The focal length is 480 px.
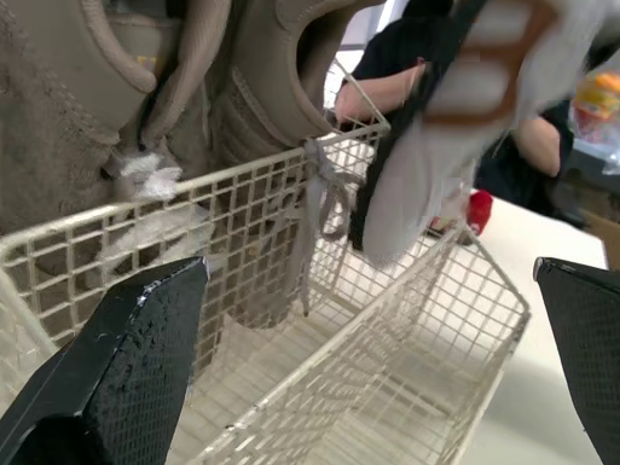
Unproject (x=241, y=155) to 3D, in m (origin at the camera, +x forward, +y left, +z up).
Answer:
(0.222, 0.031, 0.036)

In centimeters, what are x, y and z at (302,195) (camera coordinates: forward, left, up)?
(24.1, 0.3, 1.9)

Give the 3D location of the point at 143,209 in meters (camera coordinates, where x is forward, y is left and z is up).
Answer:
(0.177, 0.060, 0.008)

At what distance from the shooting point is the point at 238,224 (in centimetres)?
22.7

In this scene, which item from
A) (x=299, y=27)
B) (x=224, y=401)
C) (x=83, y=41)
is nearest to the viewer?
(x=83, y=41)

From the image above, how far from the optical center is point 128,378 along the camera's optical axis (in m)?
0.066

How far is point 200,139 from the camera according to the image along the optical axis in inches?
7.58

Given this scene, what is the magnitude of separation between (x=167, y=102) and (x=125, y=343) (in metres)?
0.100

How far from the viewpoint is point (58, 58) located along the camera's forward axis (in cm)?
12.6

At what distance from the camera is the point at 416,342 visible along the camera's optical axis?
38.6 cm

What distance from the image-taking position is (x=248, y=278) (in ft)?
0.848

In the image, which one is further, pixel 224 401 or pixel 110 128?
pixel 224 401

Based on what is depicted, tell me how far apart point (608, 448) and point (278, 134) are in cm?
17.0

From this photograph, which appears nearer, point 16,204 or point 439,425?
point 16,204

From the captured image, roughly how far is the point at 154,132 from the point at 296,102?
0.067m

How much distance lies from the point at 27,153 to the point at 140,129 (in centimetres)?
3.3

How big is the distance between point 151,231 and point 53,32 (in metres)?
0.076

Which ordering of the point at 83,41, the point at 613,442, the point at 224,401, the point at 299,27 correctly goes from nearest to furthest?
1. the point at 613,442
2. the point at 83,41
3. the point at 299,27
4. the point at 224,401

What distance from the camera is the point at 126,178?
0.156 m

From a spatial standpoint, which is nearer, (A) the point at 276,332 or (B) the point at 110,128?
(B) the point at 110,128

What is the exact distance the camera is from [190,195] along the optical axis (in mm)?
189

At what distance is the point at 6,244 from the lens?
136mm
